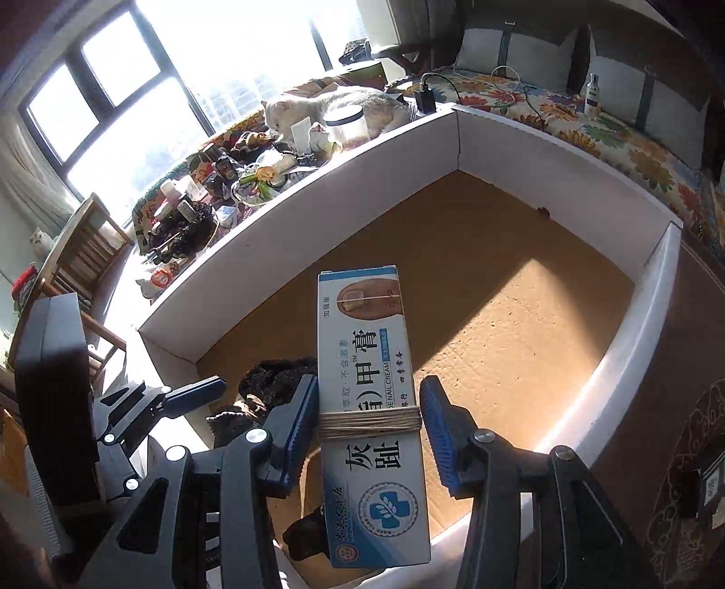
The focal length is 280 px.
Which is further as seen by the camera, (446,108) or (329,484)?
(446,108)

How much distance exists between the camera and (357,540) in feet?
0.255

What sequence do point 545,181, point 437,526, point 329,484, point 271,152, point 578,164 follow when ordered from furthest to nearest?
1. point 271,152
2. point 545,181
3. point 578,164
4. point 437,526
5. point 329,484

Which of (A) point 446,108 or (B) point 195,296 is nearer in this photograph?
(B) point 195,296

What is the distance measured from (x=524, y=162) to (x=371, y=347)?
29.8 centimetres

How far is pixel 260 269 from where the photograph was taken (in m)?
0.275

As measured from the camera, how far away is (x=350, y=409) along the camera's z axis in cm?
10.1

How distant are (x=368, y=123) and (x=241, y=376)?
1.969 feet

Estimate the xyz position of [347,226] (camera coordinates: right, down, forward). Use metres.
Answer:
(-0.022, -0.097, 0.310)

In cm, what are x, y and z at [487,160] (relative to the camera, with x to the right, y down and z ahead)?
(15.5, -19.4, 29.8)

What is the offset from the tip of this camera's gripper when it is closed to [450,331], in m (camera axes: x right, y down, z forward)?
(0.072, -0.018, 0.107)

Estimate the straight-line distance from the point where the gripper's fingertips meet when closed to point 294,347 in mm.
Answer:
157

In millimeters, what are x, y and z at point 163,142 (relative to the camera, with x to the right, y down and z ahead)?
(-2082, -1718, 1884)

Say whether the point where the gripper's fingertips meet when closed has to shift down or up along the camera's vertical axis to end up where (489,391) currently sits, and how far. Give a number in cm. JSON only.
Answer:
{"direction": "down", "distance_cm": 2.8}

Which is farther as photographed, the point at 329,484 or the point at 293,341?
the point at 293,341

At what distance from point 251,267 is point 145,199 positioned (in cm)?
94.8

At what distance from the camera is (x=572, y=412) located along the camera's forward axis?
0.560ft

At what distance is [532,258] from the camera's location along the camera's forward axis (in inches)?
9.85

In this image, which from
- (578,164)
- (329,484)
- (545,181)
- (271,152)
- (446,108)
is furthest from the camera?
(271,152)

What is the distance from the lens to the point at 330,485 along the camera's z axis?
3.52 inches

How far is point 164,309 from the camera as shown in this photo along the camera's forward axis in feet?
0.751

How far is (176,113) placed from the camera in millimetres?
1758

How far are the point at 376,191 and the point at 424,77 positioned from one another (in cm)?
51.0

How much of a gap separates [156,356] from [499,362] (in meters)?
0.333

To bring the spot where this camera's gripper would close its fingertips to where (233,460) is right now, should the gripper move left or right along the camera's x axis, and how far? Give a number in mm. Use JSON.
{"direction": "left", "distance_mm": 38}

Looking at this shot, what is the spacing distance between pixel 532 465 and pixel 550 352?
0.578 ft

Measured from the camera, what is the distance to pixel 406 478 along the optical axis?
89 millimetres
